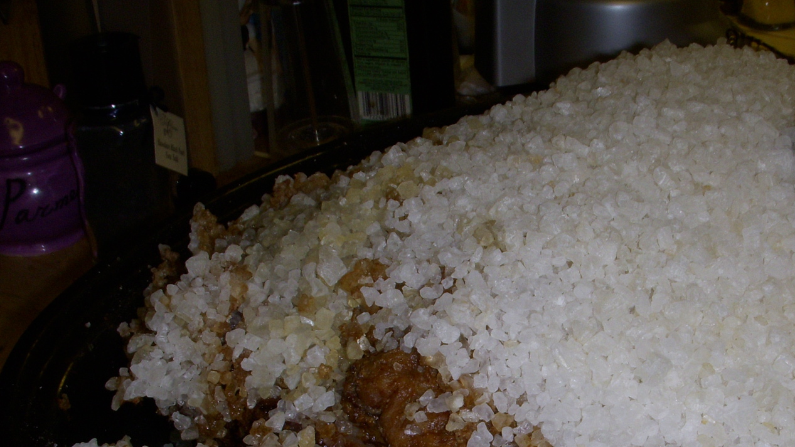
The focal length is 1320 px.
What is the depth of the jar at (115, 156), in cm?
69.1
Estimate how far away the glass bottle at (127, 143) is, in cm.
69.1
